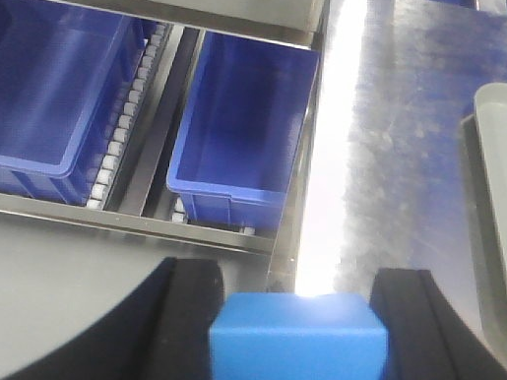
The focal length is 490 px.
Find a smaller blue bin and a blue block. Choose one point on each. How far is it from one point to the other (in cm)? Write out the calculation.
Smaller blue bin: pixel (60, 62), depth ≈ 107.4 cm
Blue block: pixel (296, 358), depth ≈ 8.6 cm
Offset in the image plane ≈ 59.2 cm
Depth offset = 107.4 − 8.6 = 98.8 cm
Total distance = √(offset in the image plane² + depth offset²) = √(59.2² + 98.8²) = 115.2 cm
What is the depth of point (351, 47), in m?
0.455
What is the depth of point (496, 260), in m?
0.340
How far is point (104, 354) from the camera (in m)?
0.076
